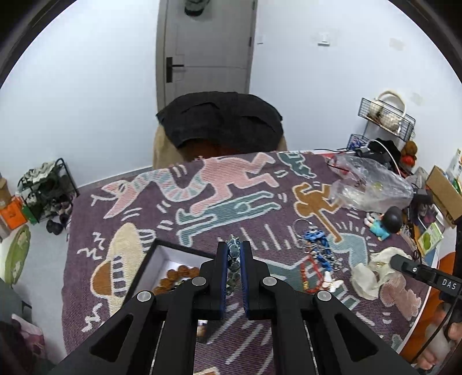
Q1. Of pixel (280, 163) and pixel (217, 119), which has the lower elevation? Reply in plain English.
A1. The one that's lower is pixel (280, 163).

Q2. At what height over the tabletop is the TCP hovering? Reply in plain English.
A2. To bring its tips level with the tabletop, the hand must descend 6 inches.

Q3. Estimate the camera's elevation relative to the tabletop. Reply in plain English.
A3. The camera is 10 inches above the tabletop.

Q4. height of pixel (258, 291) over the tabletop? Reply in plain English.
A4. Relative to the tabletop, the height of pixel (258, 291) is 7 inches.

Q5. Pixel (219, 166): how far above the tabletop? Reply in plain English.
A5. Relative to the tabletop, the height of pixel (219, 166) is 1 inch.

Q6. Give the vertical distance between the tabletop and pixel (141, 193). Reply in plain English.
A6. Pixel (141, 193) is 0 inches above the tabletop.

